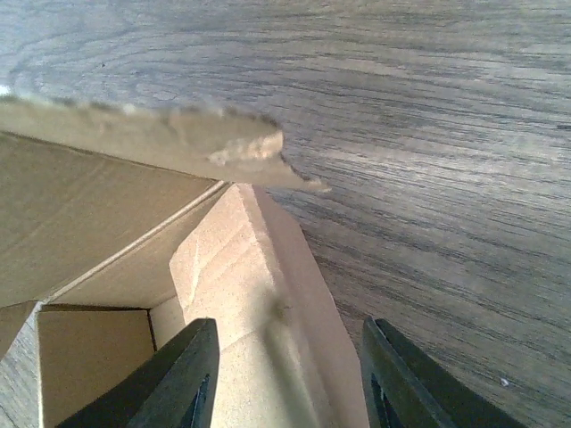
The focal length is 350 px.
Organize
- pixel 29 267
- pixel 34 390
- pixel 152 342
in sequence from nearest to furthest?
pixel 29 267 < pixel 152 342 < pixel 34 390

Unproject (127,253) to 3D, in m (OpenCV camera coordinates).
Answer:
(-0.059, 0.015, 0.131)

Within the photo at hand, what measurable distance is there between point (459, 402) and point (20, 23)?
1.748ft

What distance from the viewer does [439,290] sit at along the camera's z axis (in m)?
0.14

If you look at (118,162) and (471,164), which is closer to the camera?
(118,162)

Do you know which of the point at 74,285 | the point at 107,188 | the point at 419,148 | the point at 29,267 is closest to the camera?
the point at 107,188

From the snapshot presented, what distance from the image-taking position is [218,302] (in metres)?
0.12

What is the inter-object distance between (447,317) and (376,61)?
0.13 m

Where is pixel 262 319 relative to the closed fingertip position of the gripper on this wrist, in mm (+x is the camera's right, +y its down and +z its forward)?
(-8, -2, 10)

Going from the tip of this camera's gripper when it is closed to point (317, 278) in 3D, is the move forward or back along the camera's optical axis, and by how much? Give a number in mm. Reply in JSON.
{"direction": "forward", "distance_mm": 57}

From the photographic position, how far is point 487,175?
14.6 cm

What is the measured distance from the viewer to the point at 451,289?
14.0 cm

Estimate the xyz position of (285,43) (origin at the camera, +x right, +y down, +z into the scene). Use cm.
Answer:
(0.1, -10.6, 21.4)

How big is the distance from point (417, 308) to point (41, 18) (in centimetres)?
46.9

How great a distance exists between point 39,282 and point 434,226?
0.516 ft

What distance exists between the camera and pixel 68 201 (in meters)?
0.09

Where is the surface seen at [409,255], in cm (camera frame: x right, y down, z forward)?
(5.5, 1.8, 15.0)

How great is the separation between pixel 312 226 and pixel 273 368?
0.275 feet

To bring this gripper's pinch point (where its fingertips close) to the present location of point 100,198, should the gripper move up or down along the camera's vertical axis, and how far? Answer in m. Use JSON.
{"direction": "up", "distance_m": 0.038}

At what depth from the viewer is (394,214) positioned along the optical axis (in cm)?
15.8

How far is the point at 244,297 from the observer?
11.2cm

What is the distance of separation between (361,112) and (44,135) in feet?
0.49

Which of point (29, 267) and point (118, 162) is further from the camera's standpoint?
point (29, 267)

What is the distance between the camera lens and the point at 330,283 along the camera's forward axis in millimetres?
162

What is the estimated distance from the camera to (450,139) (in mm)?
156

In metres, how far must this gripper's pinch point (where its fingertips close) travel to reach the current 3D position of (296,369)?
0.009

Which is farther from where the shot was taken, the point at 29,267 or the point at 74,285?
the point at 74,285
